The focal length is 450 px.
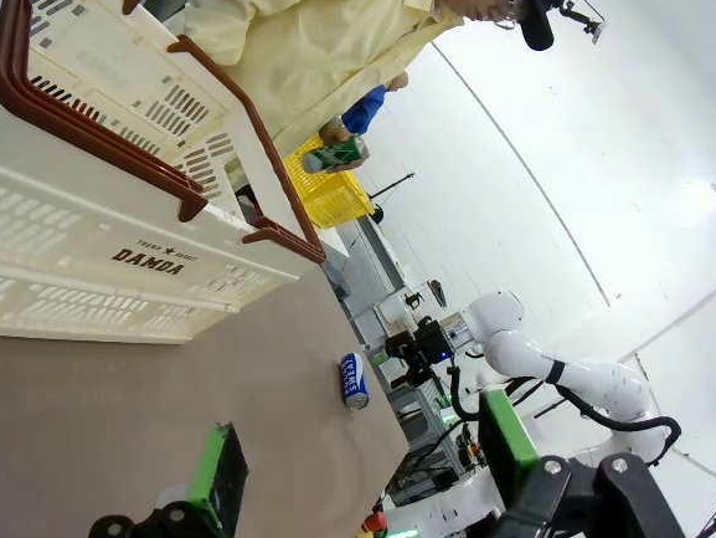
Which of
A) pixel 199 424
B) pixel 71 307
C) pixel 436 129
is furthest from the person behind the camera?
pixel 436 129

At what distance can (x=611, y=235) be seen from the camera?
357.4 centimetres

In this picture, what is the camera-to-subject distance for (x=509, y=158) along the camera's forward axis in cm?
390.5

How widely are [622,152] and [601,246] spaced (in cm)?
93.0

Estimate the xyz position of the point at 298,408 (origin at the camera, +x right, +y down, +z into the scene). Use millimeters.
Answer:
(-107, 253, 790)

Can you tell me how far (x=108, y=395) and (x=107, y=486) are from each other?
3.60 inches

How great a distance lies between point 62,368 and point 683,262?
4426mm

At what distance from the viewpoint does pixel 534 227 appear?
378.4 centimetres

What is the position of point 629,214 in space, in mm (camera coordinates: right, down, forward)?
(2451, -503, 3538)

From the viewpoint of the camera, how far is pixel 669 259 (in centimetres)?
340.0

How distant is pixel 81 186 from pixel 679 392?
176.34 inches

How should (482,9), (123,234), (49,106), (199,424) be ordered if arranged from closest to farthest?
(49,106), (123,234), (199,424), (482,9)

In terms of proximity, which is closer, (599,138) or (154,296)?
(154,296)

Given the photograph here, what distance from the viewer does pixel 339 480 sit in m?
0.776

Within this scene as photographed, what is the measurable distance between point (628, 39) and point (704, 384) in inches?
134.54

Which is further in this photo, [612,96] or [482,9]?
[612,96]

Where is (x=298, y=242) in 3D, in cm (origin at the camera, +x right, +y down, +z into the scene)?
(-5.3, -2.4, 40.1)

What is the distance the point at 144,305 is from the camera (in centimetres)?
35.5

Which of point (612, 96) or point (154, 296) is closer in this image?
point (154, 296)

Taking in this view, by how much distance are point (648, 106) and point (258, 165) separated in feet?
14.615

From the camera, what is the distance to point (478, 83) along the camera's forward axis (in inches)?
159.41

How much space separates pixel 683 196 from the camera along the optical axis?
3382 millimetres

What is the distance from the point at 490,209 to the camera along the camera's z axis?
3.907m
